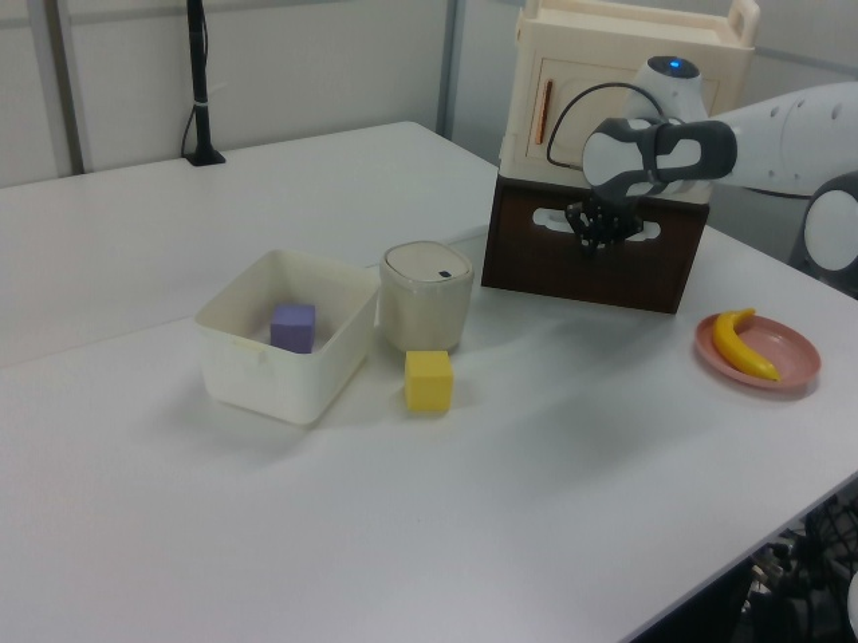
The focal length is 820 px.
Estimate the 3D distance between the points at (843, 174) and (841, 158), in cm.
1.7
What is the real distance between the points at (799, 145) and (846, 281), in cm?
16.6
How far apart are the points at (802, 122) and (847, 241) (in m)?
0.170
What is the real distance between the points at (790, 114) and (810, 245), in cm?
16.5
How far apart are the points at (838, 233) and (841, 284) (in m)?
0.049
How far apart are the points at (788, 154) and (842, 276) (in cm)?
16.9
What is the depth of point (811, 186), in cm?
80.0
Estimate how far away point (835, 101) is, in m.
0.756
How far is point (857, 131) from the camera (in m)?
0.726
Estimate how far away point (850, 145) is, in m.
0.733
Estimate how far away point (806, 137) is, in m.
0.775
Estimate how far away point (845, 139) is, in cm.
73.7
